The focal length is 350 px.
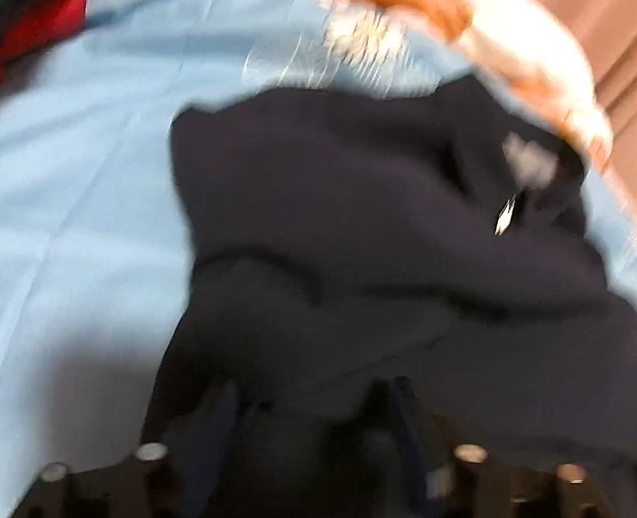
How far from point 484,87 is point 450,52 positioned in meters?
0.052

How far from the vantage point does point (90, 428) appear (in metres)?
0.106

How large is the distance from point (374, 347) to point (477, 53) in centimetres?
46.6

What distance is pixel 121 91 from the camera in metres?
0.206

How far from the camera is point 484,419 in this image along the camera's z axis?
134mm

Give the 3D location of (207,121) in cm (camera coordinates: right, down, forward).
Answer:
(-6.5, -8.3, 19.2)

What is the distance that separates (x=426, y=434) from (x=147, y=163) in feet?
0.645

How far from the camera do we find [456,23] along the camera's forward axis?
1.226 ft

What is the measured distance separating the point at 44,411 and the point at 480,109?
32.0cm

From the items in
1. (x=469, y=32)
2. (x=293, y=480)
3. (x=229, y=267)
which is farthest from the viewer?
(x=469, y=32)

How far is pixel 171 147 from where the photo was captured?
18.9cm

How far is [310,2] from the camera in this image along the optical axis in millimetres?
253

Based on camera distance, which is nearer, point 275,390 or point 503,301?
point 275,390

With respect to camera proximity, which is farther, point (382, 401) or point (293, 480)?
point (382, 401)

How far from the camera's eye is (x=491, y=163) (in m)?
0.236

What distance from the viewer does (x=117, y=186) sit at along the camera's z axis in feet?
0.562

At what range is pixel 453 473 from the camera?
0.203 feet

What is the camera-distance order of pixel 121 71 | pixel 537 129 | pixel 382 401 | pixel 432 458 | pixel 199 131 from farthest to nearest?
pixel 537 129 > pixel 121 71 > pixel 199 131 > pixel 382 401 > pixel 432 458

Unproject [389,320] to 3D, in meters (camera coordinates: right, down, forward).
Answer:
(0.030, 0.025, 0.143)

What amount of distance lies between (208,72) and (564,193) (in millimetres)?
332

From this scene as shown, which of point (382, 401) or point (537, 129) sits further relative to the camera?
point (537, 129)

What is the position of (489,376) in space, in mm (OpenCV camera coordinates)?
(81, 53, 145)
